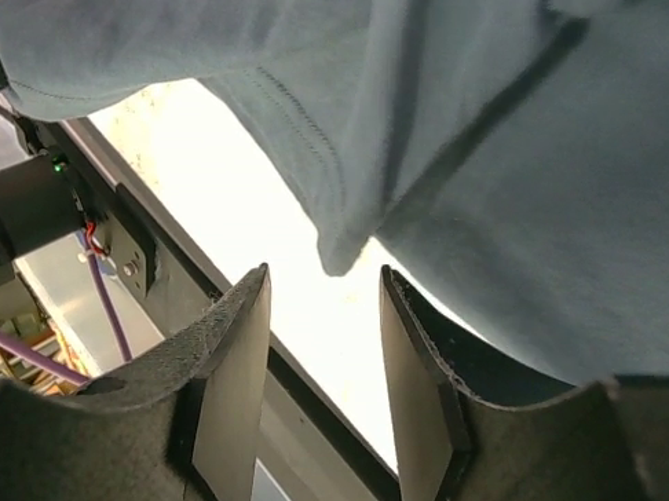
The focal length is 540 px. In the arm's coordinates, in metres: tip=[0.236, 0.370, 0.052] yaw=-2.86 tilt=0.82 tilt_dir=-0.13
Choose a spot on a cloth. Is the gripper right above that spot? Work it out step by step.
Cloth: at (377, 21)
Going straight down, the gripper lands at: (403, 227)
Offset right in the image ≈ -0.003 m
Offset up in the image ≈ 0.065 m
Image right, in the arm's axes = (cos(yaw), sin(yaw)) = (cos(-2.86), sin(-2.86)) = (-0.961, -0.278)
Image up, in the arm's axes = (-sin(yaw), cos(yaw)) = (0.278, -0.961)
Move = offset right · image right + offset up · image up = -0.003 · (-0.961, -0.278) + 0.065 · (0.278, -0.961) = (0.021, -0.062) m
Goal = tip + move = (0.236, 0.370) + (0.021, -0.062) = (0.257, 0.308) m
Distance to move = √(0.021² + (-0.062)²) = 0.065 m
Lined up (within 0.02 m)? 0.065 ≥ 0.02, so no
